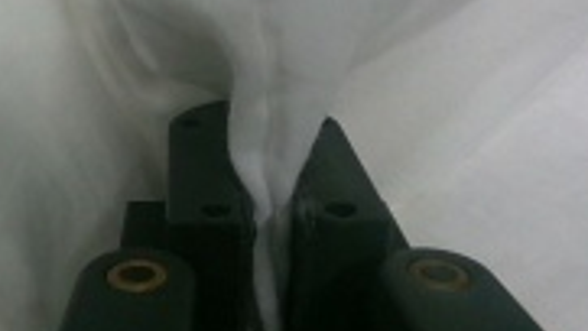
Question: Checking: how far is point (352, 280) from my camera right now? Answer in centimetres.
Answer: About 8 centimetres

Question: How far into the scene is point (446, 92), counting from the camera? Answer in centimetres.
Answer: About 14 centimetres

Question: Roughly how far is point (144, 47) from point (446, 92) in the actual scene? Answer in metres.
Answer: About 0.06 metres

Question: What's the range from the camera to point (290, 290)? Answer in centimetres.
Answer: About 9 centimetres

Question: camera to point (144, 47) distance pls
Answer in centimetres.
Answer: About 12 centimetres

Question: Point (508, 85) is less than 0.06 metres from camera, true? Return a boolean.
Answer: False

